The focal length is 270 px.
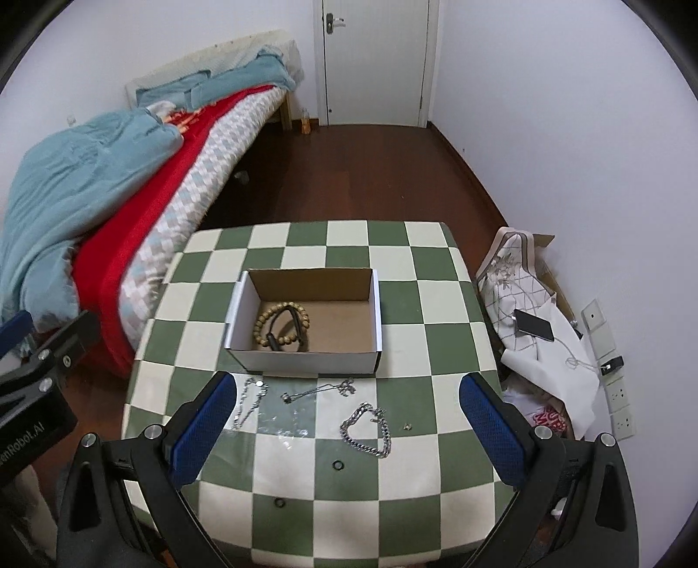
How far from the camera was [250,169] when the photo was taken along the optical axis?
1.538 meters

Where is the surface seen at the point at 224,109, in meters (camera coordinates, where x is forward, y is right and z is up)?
(1.012, -0.620, 0.946)

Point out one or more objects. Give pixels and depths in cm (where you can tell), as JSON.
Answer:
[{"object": "table", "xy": [436, 306], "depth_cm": 40.6}, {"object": "bed", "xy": [131, 175], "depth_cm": 53.3}, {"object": "cardboard box", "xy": [345, 326], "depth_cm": 38.7}, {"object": "chunky silver chain", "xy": [369, 431]}, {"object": "wooden bead bracelet", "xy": [282, 323]}, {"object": "white door", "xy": [375, 61]}]

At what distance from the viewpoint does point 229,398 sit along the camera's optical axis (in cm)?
9.7

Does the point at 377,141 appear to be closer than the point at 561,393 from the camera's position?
No

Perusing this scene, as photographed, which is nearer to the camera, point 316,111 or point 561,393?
point 561,393

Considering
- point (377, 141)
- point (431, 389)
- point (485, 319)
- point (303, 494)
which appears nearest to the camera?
point (303, 494)

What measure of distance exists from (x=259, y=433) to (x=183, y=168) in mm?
773

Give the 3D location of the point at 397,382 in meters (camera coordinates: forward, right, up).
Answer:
(0.339, 0.066, -0.112)

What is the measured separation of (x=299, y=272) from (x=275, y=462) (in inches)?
9.89

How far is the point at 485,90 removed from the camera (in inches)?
39.04

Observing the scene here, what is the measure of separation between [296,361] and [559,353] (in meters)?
0.717

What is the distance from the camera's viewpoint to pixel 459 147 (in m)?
1.518

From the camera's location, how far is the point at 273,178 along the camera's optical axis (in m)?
1.452

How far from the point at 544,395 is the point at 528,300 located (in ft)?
1.013

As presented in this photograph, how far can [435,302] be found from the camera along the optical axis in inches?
16.17

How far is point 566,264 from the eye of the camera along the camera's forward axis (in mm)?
709

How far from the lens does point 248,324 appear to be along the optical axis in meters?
0.356
